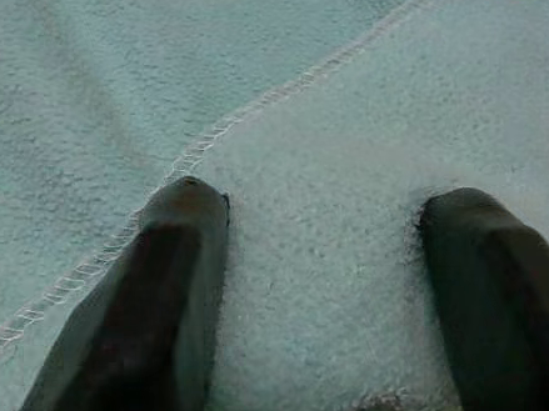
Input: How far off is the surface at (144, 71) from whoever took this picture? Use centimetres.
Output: Approximately 12.3 cm
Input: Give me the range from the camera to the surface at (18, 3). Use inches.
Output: Approximately 5.0 in
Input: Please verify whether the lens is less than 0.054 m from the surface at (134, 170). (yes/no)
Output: No
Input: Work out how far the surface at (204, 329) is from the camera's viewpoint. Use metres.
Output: Approximately 0.071 m
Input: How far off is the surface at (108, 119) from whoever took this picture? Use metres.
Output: Approximately 0.117 m
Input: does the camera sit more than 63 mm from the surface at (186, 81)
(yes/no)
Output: Yes
